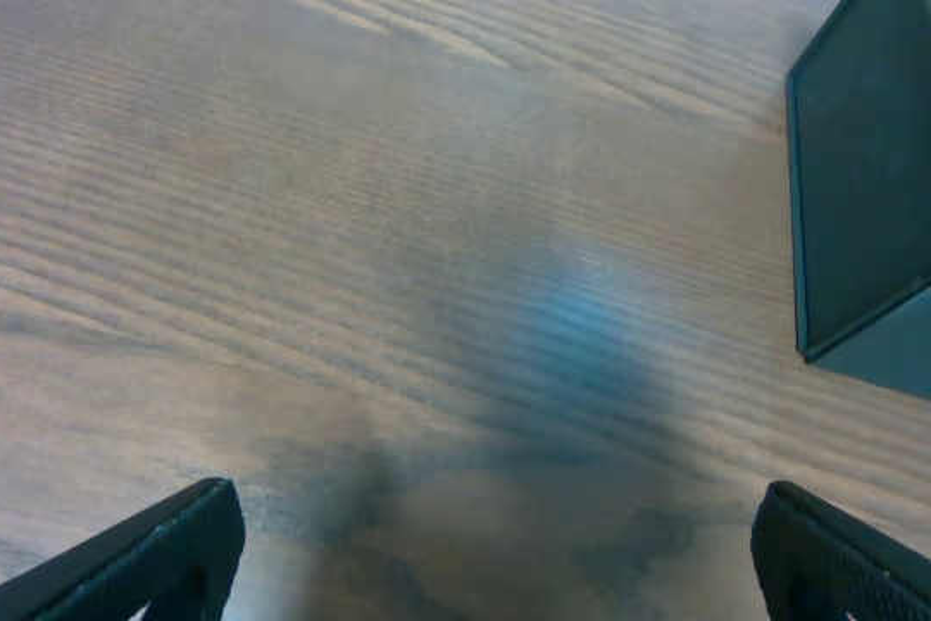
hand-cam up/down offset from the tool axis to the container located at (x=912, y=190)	Up by 2.8 centimeters
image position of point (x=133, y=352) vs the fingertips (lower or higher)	Higher
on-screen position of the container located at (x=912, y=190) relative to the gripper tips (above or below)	Above
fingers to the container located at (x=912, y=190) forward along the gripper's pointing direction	11.3 centimeters
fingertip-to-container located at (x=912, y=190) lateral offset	Right by 13.9 centimeters
